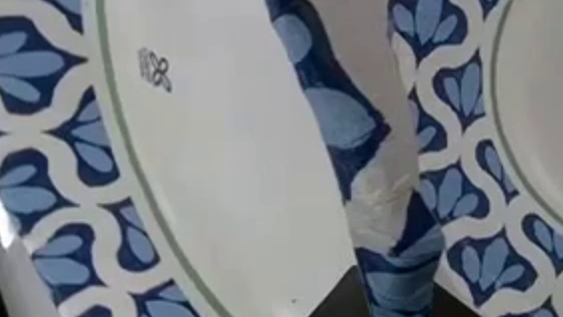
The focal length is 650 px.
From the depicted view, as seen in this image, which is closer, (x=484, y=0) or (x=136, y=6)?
(x=136, y=6)

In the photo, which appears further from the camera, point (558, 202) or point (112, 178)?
point (558, 202)

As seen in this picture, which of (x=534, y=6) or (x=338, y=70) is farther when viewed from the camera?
(x=534, y=6)

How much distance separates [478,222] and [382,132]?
15.7cm

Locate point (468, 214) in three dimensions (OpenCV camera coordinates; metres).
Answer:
(0.063, 0.019, 0.214)

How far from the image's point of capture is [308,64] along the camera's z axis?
2.60 inches

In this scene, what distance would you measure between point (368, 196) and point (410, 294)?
0.040 ft

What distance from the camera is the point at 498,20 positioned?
0.680 feet

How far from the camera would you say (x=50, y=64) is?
161 millimetres

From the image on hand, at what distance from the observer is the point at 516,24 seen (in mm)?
206

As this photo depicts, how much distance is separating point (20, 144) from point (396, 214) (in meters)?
0.120

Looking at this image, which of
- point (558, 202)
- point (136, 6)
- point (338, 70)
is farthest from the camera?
point (558, 202)

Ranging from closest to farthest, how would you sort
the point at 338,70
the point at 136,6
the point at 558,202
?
the point at 338,70 < the point at 136,6 < the point at 558,202

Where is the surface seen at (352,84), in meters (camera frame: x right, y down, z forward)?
(0.007, -0.008, 0.067)

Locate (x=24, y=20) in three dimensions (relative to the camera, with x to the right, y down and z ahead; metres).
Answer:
(-0.060, -0.032, 0.159)

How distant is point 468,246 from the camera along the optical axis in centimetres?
21.4

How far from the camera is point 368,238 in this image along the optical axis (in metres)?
0.069

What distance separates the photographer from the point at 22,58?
0.524ft

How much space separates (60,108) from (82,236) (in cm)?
3.2

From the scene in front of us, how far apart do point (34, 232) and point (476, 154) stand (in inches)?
5.39

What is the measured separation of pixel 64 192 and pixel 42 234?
1.1 cm

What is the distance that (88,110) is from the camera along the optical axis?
0.163 m

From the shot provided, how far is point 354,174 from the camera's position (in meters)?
0.069
